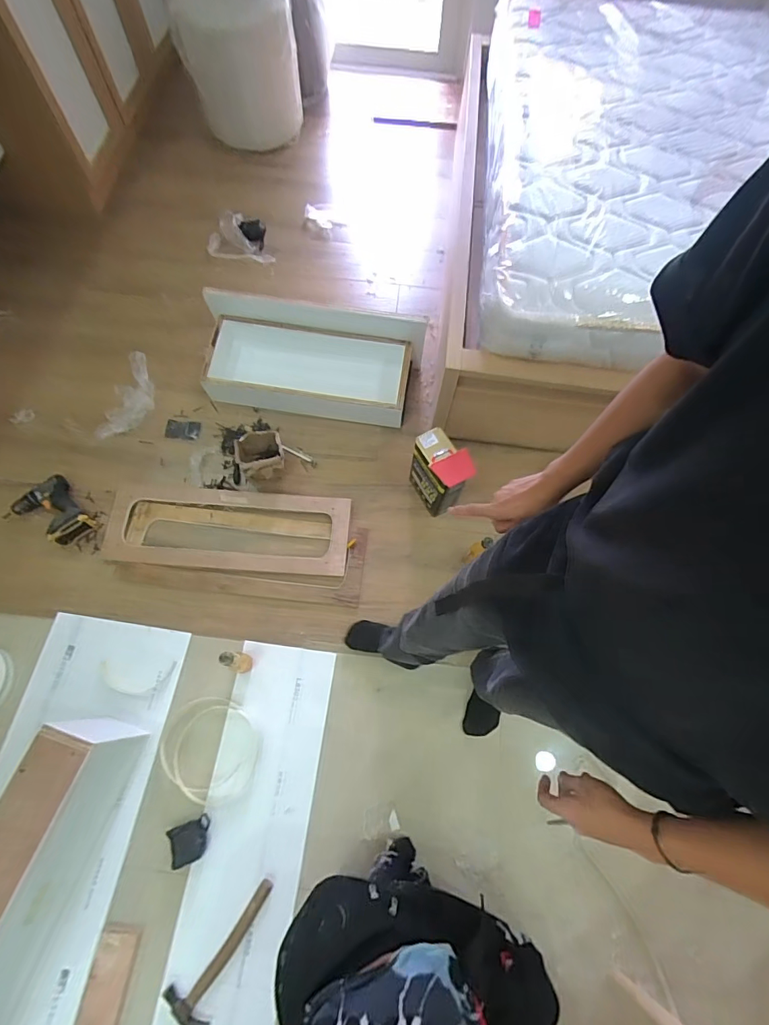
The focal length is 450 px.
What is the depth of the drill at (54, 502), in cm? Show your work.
Opposite edges: (31, 488), (74, 543)
Actual span ≈ 21.0 cm
Apparent span = sqrt((74 - 31)^2 + (543 - 488)^2) = 70 px
Distance from the camera = focal length * actual span / apparent span = 450 * 21.0 / 70 = 135.0 cm
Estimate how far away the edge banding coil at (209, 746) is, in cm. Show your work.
Opposite edges: (211, 697), (211, 808)
Actual span ≈ 28.4 cm
Apparent span = 808 - 697 = 111 px
Distance from the camera = focal length * actual span / apparent span = 450 * 28.4 / 111 = 115.1 cm
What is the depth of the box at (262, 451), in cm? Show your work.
Opposite edges: (259, 430), (259, 478)
Actual span ≈ 15.3 cm
Apparent span = 478 - 430 = 48 px
Distance from the camera = focal length * actual span / apparent span = 450 * 15.3 / 48 = 143.4 cm
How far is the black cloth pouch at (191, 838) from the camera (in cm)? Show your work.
Opposite edges: (206, 814), (172, 870)
Actual span ≈ 15.8 cm
Apparent span = sqrt((206 - 172)^2 + (870 - 814)^2) = 66 px
Distance from the camera = focal length * actual span / apparent span = 450 * 15.8 / 66 = 107.7 cm
